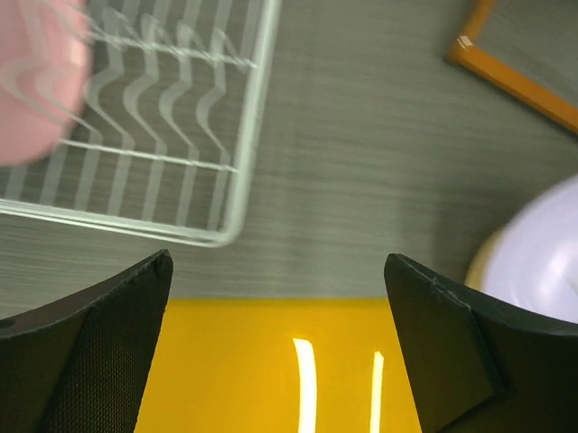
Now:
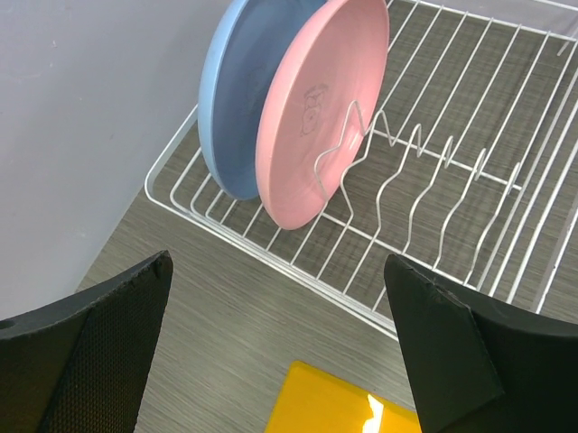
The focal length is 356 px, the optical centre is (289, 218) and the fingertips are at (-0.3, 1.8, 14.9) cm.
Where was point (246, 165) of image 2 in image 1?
out of view
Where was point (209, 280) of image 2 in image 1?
out of view
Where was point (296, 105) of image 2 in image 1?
out of view
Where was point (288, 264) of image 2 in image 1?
[42, 206]
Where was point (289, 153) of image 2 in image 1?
out of view
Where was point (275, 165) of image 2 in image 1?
out of view
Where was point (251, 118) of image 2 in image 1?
out of view
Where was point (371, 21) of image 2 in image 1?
out of view
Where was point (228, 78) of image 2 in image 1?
out of view
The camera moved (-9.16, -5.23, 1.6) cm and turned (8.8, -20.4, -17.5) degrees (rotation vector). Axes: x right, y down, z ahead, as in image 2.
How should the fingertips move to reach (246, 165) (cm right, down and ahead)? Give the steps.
In image 1: out of view, so can't triangulate
Depth ≈ 31.5 cm
Right of the camera = (x - centre x) × depth / focal length = (246 - 289) × 31.5 / 356 = -3.8 cm
Down from the camera = (y - centre y) × depth / focal length = (165 - 218) × 31.5 / 356 = -4.7 cm
From the fingertips = (right, down, depth) - fingertips = (-3.8, -4.7, 31.5) - (-0.3, 1.8, 14.9) = (-3.5, -6.5, 16.6) cm
Between the fingers? no
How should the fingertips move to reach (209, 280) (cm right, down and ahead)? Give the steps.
In image 1: out of view, so can't triangulate
Depth ≈ 38.4 cm
Right of the camera = (x - centre x) × depth / focal length = (209 - 289) × 38.4 / 356 = -8.6 cm
Down from the camera = (y - centre y) × depth / focal length = (280 - 218) × 38.4 / 356 = 6.7 cm
From the fingertips = (right, down, depth) - fingertips = (-8.6, 6.7, 38.4) - (-0.3, 1.8, 14.9) = (-8.3, 4.9, 23.5) cm
Between the fingers? no
